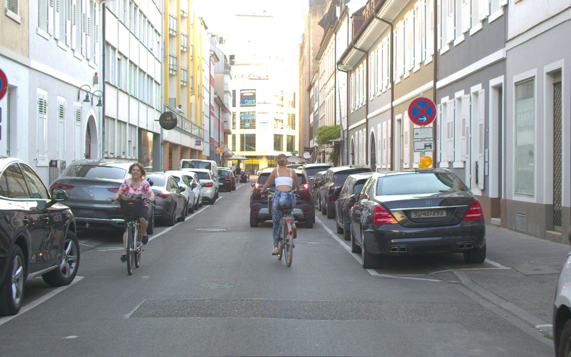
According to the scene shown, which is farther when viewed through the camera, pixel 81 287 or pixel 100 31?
pixel 100 31

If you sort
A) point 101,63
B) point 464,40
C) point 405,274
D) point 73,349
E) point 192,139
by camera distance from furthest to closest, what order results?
point 192,139, point 101,63, point 464,40, point 405,274, point 73,349

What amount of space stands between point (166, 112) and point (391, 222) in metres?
43.3

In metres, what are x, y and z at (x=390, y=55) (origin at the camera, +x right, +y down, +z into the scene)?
(4.98, -5.51, 47.39)

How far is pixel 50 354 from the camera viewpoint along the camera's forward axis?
8.38 meters

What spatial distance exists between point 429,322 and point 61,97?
2100 centimetres

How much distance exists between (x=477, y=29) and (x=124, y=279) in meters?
15.6

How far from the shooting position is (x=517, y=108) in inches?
893

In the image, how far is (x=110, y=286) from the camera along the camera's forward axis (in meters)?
13.3

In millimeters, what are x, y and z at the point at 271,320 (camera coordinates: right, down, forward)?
(-119, 1455, 10250)

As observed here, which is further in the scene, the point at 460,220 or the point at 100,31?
the point at 100,31

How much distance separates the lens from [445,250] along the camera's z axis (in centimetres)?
1473

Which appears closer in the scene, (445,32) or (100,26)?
(445,32)

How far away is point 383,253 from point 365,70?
4766 centimetres

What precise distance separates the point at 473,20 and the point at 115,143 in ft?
55.1

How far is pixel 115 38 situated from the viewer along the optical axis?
38561 mm

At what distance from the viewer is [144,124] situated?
47465mm

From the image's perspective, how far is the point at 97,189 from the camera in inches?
815

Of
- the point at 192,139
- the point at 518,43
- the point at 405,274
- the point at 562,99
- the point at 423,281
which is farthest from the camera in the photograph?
the point at 192,139

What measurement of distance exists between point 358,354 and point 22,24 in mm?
18585

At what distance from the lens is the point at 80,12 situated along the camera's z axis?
105 feet

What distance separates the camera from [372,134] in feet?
186

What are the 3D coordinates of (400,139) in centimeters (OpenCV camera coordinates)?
(500, -148, 4345)
